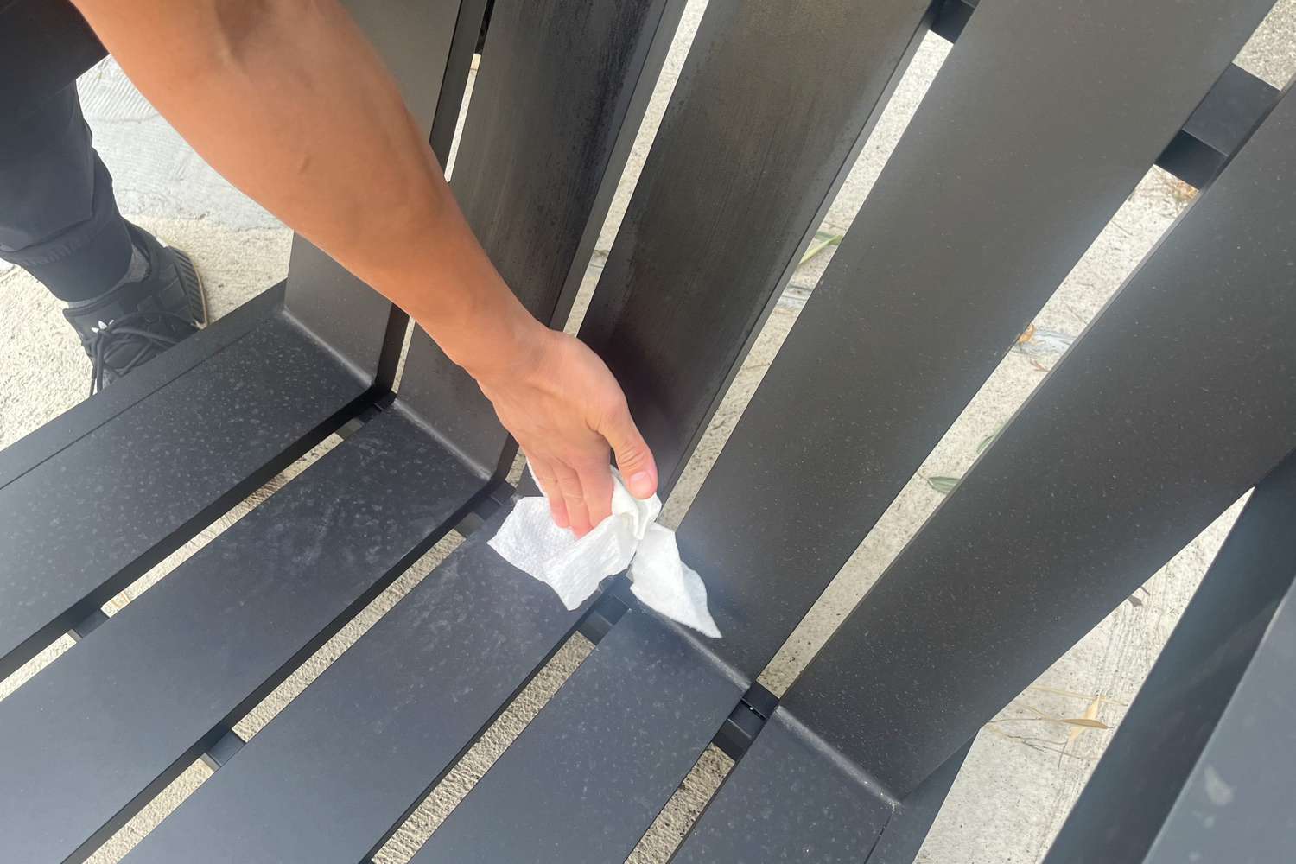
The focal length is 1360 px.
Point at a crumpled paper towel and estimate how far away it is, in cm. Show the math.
Location: (606, 557)
Endpoints: (503, 524), (705, 588)
Size in the image = sqrt((705 - 503)**2 + (588 - 524)**2) = 212 px
Physical size ~ 18.0 cm
Distance from the camera = focal length * physical size / size in the image = 1360 * 18.0 / 212 = 115.5 cm
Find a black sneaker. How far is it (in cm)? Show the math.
Location: (140, 313)
Endpoints: (90, 391), (191, 261)
Size in the image = sqrt((191 - 90)**2 + (391 - 261)**2) = 165 px
Physical size ~ 18.3 cm
Distance from the camera = focal length * physical size / size in the image = 1360 * 18.3 / 165 = 150.8 cm
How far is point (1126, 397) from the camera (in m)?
0.866
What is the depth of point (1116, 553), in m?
0.922
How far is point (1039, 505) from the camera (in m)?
0.931
